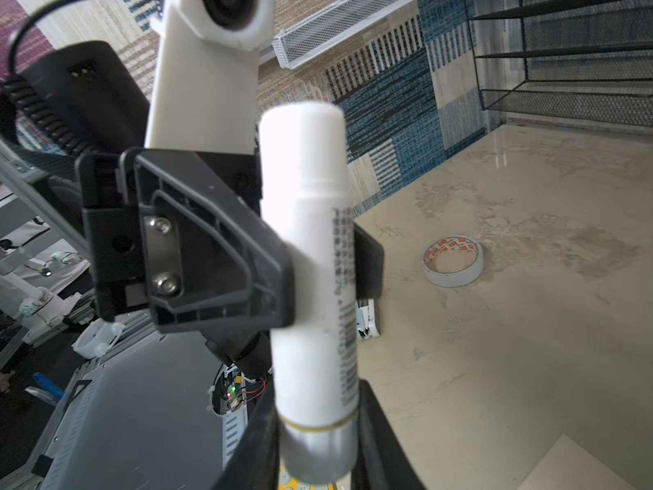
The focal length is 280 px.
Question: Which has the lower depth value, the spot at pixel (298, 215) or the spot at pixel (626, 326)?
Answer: The nearer one is the spot at pixel (298, 215).

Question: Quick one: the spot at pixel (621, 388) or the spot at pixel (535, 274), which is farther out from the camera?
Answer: The spot at pixel (535, 274), it's more distant.

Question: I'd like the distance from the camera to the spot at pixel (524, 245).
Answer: The spot at pixel (524, 245) sits about 439 mm away.

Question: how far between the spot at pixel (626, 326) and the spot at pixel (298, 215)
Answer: Just about 422 mm.

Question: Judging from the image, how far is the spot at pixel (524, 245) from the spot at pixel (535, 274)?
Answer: Roughly 58 mm.

